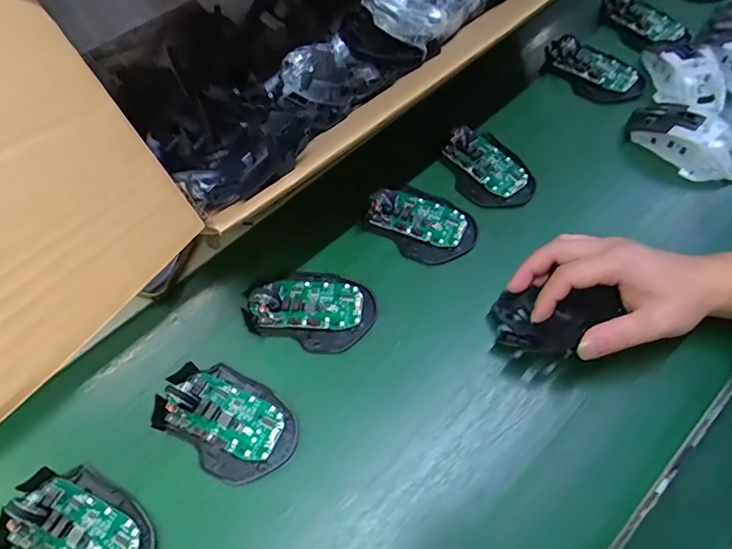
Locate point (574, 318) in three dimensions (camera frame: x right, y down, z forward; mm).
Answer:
(172, 36, 402)

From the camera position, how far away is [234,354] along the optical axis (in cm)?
42.2

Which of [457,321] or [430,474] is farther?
[457,321]

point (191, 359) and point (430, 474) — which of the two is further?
point (191, 359)

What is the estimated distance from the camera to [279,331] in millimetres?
429

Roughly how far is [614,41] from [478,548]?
574 mm

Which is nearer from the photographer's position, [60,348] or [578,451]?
[60,348]

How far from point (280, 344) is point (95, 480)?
17.2 centimetres

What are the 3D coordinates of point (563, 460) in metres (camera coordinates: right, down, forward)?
(0.158, 0.149, 0.392)

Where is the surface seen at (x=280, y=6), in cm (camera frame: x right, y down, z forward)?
(-7.9, -24.7, 45.0)

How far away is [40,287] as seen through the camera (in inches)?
8.42

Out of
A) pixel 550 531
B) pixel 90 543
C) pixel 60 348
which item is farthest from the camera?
pixel 550 531

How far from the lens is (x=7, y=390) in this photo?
0.190 metres

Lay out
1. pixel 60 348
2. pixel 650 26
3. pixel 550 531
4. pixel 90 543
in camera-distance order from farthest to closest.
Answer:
pixel 650 26 → pixel 550 531 → pixel 90 543 → pixel 60 348

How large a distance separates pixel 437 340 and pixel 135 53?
351 mm

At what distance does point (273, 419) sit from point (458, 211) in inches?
10.06

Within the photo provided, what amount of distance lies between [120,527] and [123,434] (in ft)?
0.225

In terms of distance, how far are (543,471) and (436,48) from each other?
0.389 metres

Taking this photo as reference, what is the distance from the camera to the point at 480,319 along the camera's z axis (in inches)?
17.25

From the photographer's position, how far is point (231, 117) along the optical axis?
403 millimetres

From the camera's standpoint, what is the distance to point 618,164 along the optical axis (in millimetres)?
506

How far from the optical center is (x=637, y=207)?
490 mm

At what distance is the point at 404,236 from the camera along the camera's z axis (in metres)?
0.465
